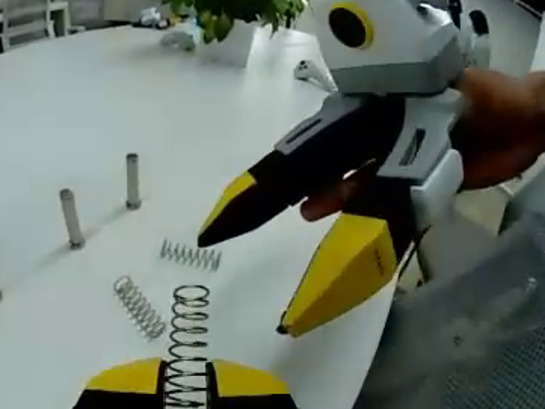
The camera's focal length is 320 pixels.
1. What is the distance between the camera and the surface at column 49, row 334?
6.8 inches
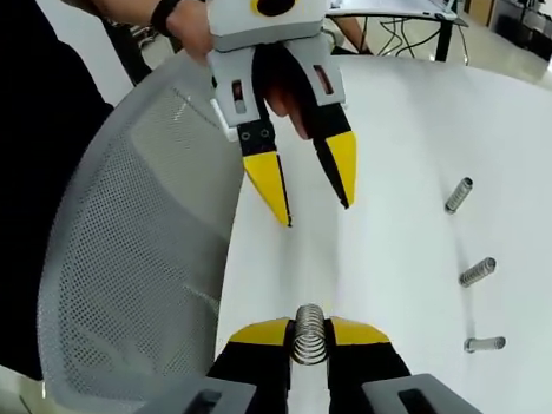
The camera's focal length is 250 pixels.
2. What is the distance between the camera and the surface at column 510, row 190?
9.4 inches
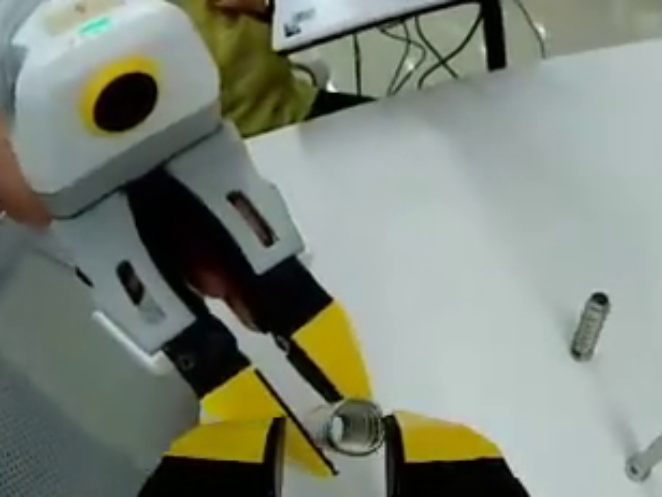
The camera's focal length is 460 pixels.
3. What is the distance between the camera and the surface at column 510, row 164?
16.6 inches
